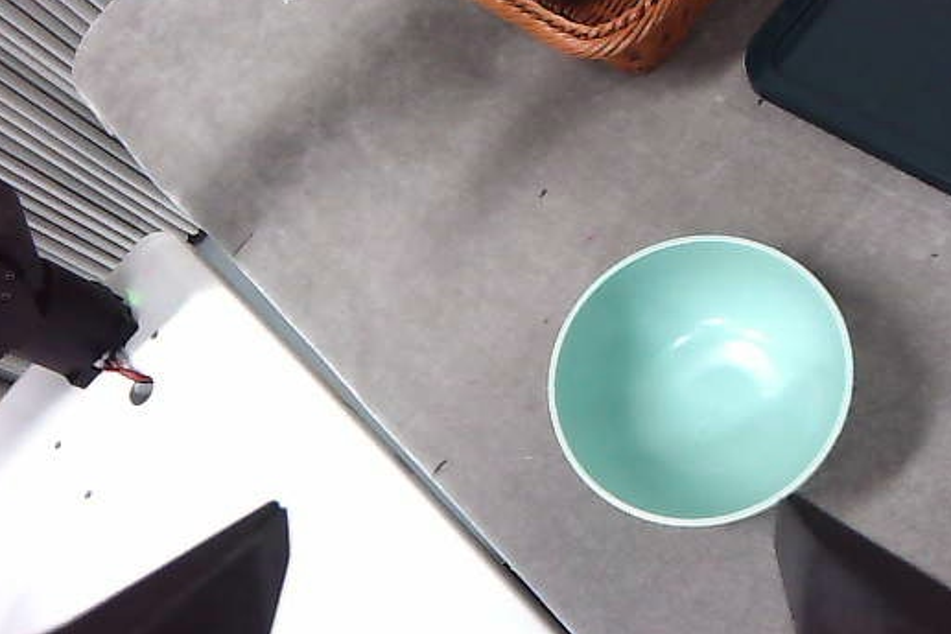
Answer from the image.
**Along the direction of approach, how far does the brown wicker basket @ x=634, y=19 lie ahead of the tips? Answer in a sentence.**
Ignoring sideways offset, the brown wicker basket is ahead of the fingertips along the tool axis by 12.6 in.

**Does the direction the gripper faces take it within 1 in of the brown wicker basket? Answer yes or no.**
no

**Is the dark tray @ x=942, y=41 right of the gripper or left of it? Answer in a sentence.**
To reach the dark tray, the hand has to go right.

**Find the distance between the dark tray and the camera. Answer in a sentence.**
The dark tray lies at roughly 15.4 in from the camera.

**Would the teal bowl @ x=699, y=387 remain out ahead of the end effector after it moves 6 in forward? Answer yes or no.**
yes

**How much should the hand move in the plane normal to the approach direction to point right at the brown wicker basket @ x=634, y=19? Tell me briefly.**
Go 1.9 in right and 2.5 in up.

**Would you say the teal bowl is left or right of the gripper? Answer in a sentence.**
Aligning the TCP with the teal bowl requires a shift to the right.

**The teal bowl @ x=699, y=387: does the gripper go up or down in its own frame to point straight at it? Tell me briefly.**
Go down.

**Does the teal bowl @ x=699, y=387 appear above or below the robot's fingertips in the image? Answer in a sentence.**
The teal bowl @ x=699, y=387 appears above the robot's fingertips in the image.

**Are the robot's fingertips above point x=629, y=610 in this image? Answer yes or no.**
Yes.

